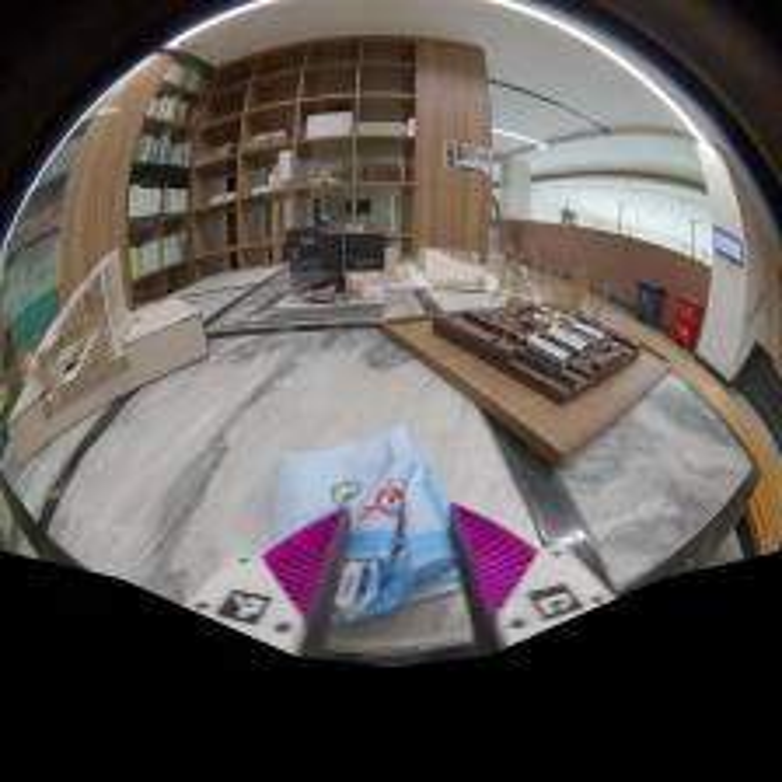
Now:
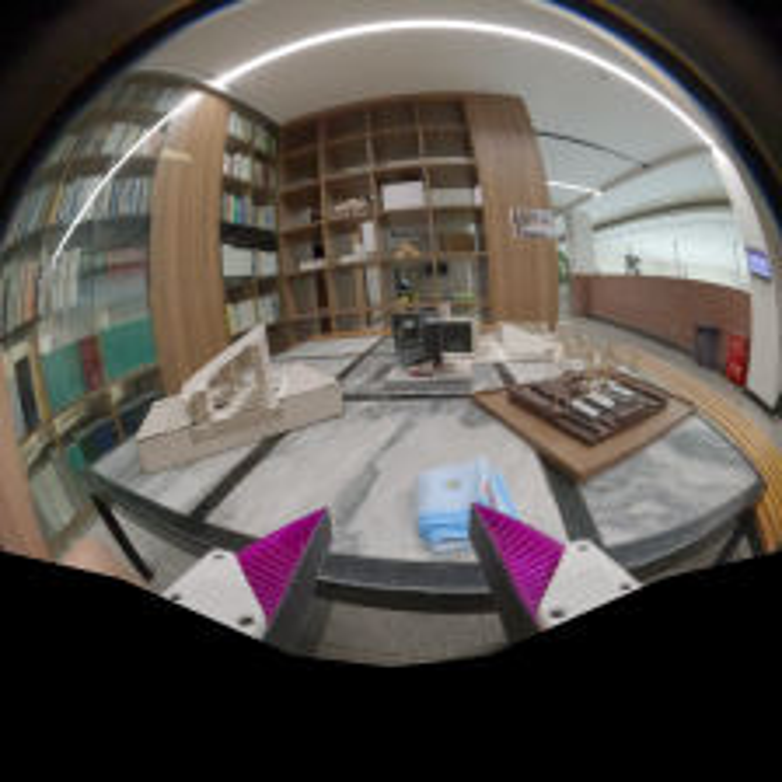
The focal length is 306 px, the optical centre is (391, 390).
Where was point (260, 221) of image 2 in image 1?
[174, 158]
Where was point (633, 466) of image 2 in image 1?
[624, 437]
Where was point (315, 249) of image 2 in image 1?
[229, 183]
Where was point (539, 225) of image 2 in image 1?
[475, 160]
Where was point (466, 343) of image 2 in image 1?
[376, 260]
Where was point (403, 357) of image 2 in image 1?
[298, 282]
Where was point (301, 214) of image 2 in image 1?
[220, 149]
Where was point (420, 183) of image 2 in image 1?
[350, 113]
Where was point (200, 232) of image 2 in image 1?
[111, 175]
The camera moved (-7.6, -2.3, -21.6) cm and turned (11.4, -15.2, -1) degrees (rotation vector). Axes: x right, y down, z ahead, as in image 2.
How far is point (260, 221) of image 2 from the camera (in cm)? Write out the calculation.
Match in image 1: (174, 158)
Lens distortion: too large to triangulate
Depth ≈ 254.4 cm
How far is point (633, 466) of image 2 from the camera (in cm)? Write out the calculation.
Match in image 1: (624, 437)
Lens distortion: too large to triangulate
Depth ≈ 41.4 cm
